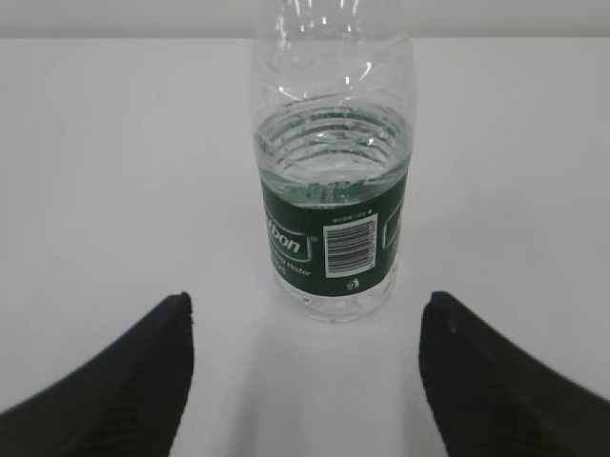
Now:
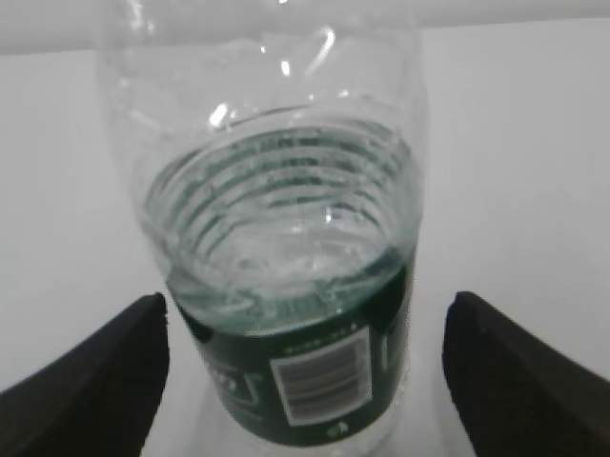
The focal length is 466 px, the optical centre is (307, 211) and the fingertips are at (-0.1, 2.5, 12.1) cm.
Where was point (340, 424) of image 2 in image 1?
[355, 280]
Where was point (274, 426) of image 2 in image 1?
[317, 276]
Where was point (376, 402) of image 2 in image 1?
[377, 271]
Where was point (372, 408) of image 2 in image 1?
[374, 276]
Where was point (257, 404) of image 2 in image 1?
[310, 260]
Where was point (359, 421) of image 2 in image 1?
[365, 282]
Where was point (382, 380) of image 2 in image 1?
[381, 255]
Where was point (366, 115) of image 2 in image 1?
[381, 100]
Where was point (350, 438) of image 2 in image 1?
[359, 293]
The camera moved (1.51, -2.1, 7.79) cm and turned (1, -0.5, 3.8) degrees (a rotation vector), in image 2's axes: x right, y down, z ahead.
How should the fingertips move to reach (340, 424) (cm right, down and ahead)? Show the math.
Same point in image 1: (355, 280)
Lens distortion: small
With the camera's turn undone = (355, 280) rotated by (-1, 0.5, -3.8) degrees = (364, 285)
Disparity in y = 285 − 424 = -139 px
Pixels from centre = 285 − 211 = 74 px
Depth = (focal length × move down − pixels from centre × move ahead) ÷ disparity = (466 × (-2.1) − 74 × 7.79) ÷ (-139) = (-978.6 − 576.46) ÷ (-139) = -1555.06 ÷ (-139) = 11.2 cm
Right of the camera = (x − centre x) × depth ÷ focal length = (340 − 307) × 11.2 ÷ 466 = 0.8 cm
Down from the camera = (y − centre y) × depth ÷ focal length = (424 − 211) × 11.2 ÷ 466 = 5.1 cm
Offset = (right, down, depth) − fingertips = (0.8, 5.1, 11.2) − (-0.1, 2.5, 12.1) = (0.9, 2.6, -0.9) cm
Between the fingers? no
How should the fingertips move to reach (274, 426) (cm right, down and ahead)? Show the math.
Same point in image 1: (317, 276)
Lens distortion: small
With the camera's turn undone = (317, 276) rotated by (-1, 0.5, -3.8) degrees = (326, 283)
Disparity in y = 283 − 426 = -143 px
Pixels from centre = 283 − 211 = 72 px
Depth = (focal length × move down − pixels from centre × move ahead) ÷ disparity = (466 × (-2.1) − 72 × 7.79) ÷ (-143) = (-978.6 − 560.88) ÷ (-143) = -1539.48 ÷ (-143) = 10.8 cm
Right of the camera = (x − centre x) × depth ÷ focal length = (274 − 307) × 10.8 ÷ 466 = -0.8 cm
Down from the camera = (y − centre y) × depth ÷ focal length = (426 − 211) × 10.8 ÷ 466 = 5.0 cm
Offset = (right, down, depth) − fingertips = (-0.8, 5.0, 10.8) − (-0.1, 2.5, 12.1) = (-0.7, 2.5, -1.3) cm
Between the fingers? maybe
